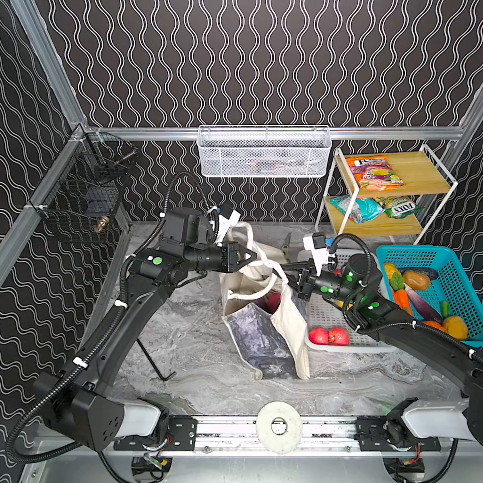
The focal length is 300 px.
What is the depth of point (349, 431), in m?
0.772
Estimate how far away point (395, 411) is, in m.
0.681
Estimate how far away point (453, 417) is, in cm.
51.9
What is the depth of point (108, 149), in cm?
100.5
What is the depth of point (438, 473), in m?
0.703
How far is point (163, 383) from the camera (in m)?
0.844
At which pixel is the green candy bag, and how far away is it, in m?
(399, 207), 1.019 m
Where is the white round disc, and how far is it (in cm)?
(276, 444), 74.2 cm
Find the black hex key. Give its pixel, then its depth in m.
(140, 342), 0.913 m
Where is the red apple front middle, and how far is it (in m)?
(337, 336), 0.867 m
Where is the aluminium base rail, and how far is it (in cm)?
(231, 434), 77.2 cm
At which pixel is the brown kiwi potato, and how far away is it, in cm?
(420, 283), 100.0 cm
